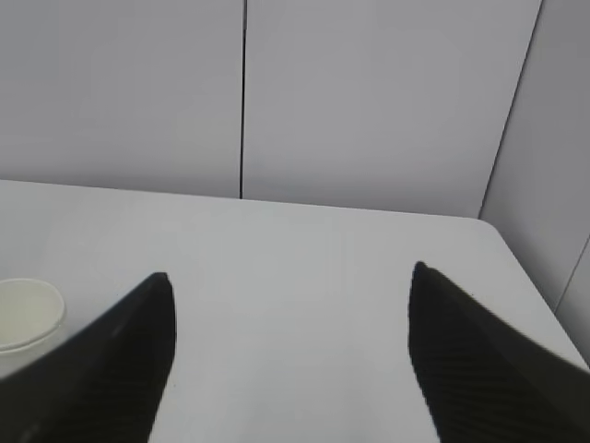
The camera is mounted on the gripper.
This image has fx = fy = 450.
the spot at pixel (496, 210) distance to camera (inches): 27.8
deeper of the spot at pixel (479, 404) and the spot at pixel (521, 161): spot at pixel (521, 161)
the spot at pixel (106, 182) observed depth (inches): 26.9
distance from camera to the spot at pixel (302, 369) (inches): 15.8
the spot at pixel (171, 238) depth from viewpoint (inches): 22.1
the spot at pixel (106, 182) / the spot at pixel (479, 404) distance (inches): 27.0
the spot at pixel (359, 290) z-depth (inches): 20.0
